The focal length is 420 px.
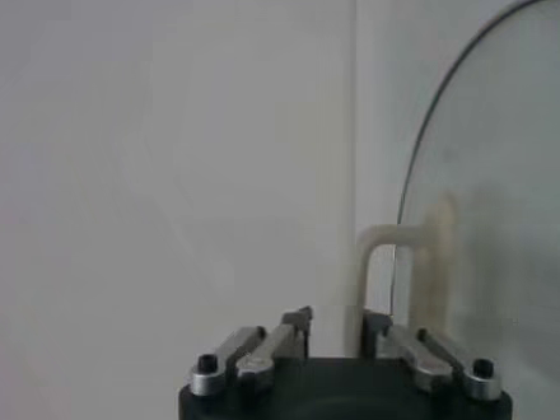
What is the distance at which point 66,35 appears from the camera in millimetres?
541

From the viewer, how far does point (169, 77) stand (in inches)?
21.11

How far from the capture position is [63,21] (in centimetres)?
54.1

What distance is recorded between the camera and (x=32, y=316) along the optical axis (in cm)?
53.8

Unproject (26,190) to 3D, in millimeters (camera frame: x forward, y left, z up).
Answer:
(540, 310, 24)

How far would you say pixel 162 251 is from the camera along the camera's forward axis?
53.4 centimetres

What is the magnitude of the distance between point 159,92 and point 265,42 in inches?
5.73

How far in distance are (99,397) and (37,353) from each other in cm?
9.4

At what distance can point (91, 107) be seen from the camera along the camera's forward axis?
0.539 metres

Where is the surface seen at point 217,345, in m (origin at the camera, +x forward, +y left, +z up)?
(0.531, 0.078, -0.170)

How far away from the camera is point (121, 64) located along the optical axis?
538 millimetres

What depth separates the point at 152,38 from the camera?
53.7 cm

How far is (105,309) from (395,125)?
0.410 metres

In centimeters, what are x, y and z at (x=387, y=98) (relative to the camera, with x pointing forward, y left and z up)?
(40.3, -10.6, 10.9)

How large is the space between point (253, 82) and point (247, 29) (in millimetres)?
66

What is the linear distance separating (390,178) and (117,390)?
0.421 m

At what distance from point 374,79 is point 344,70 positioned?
0.093 m

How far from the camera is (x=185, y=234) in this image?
1.750 feet
